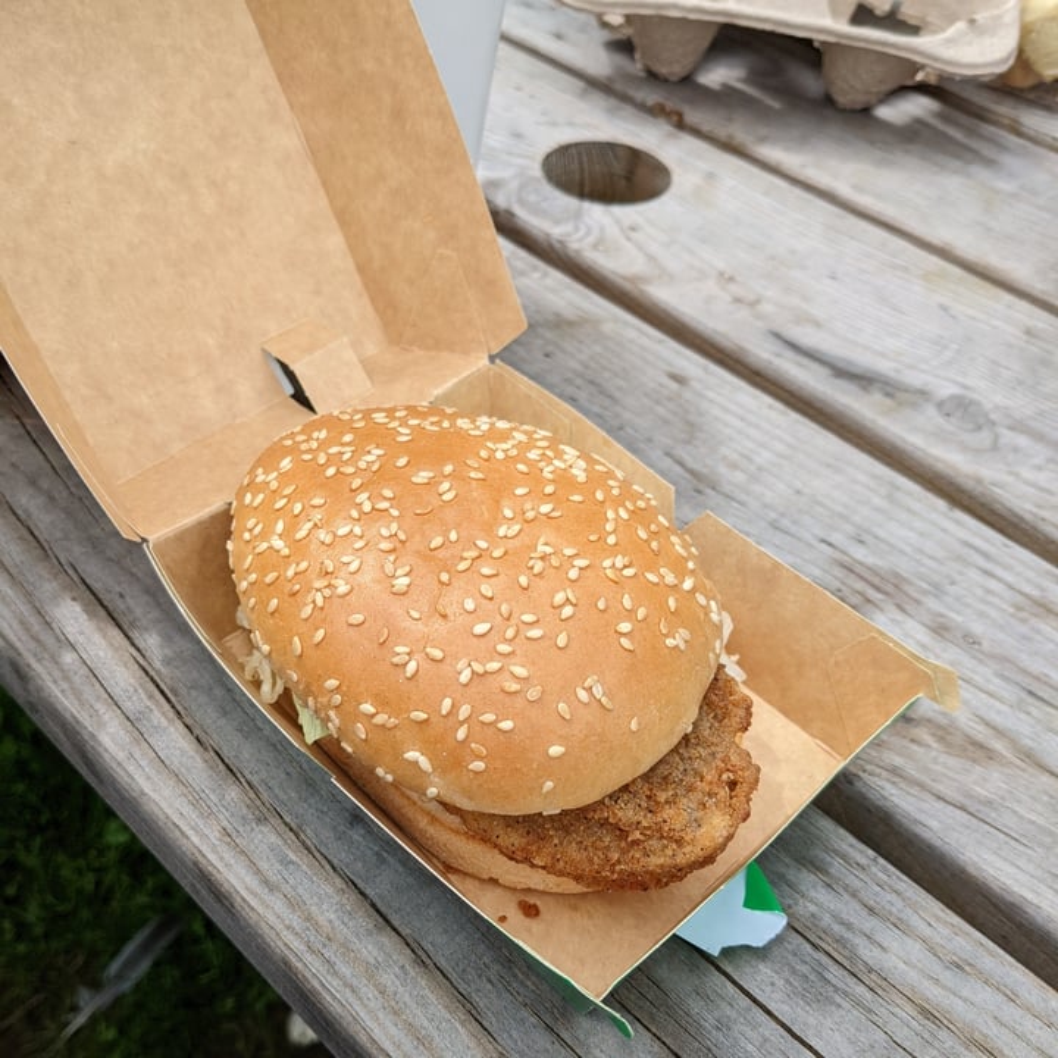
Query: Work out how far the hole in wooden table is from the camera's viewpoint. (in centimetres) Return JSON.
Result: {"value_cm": 51}
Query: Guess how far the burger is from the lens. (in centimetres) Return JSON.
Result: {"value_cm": 31}
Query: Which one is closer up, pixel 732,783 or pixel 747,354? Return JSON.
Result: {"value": "pixel 732,783"}
